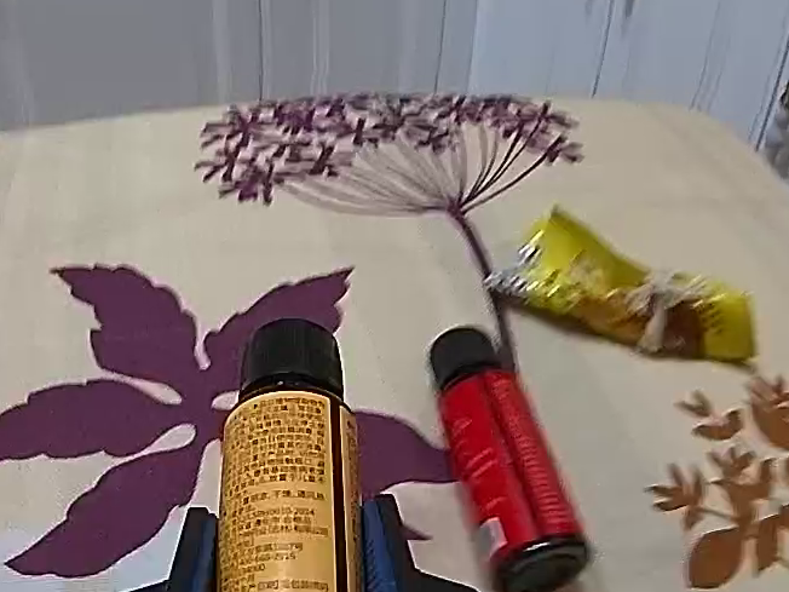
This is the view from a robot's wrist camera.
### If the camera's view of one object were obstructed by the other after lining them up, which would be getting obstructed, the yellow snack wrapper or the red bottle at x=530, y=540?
The yellow snack wrapper

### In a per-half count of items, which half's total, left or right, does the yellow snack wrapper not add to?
Left

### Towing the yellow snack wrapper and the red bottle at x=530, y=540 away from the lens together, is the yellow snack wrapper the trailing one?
No

